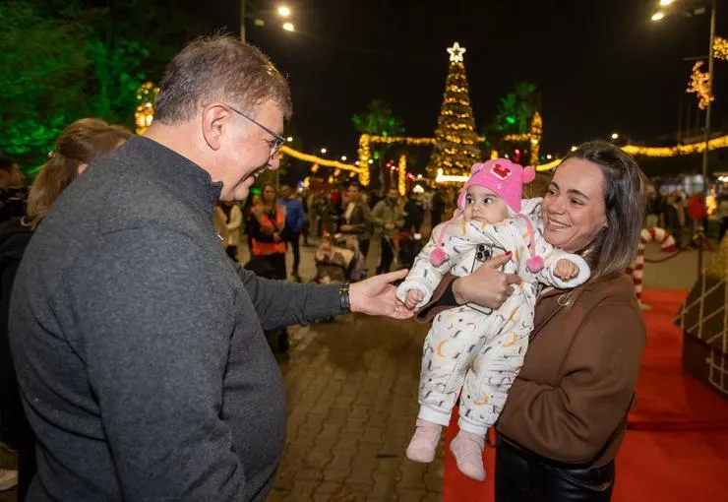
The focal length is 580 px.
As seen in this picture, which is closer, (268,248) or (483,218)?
(483,218)

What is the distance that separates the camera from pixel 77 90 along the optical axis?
16.0 meters

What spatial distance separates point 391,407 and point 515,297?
3.66 m

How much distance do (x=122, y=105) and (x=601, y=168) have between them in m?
20.7

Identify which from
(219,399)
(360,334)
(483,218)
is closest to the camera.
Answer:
(219,399)

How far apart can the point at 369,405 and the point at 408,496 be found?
1.81 metres

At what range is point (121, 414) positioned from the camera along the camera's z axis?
137 cm

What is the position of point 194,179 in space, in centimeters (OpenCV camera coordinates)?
(-50, -21, 171)

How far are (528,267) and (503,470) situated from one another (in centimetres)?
98

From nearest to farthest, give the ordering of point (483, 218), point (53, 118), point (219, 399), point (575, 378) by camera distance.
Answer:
1. point (219, 399)
2. point (575, 378)
3. point (483, 218)
4. point (53, 118)

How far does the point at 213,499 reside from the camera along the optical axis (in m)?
1.43

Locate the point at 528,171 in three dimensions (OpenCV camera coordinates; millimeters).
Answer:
(830, -399, 2930)

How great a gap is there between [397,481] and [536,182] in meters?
2.50

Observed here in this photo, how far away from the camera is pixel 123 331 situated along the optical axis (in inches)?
53.6

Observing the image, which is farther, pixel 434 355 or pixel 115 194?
pixel 434 355

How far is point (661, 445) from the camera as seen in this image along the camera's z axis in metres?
4.94

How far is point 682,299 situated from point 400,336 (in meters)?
6.30

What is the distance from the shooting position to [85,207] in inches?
59.6

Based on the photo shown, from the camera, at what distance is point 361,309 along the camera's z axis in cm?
319

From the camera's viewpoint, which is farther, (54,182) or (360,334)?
(360,334)

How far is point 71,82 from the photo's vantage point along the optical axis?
16359 mm

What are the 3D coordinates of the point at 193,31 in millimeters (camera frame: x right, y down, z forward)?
(-7622, -9775, 25984)

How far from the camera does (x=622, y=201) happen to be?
2.54 metres
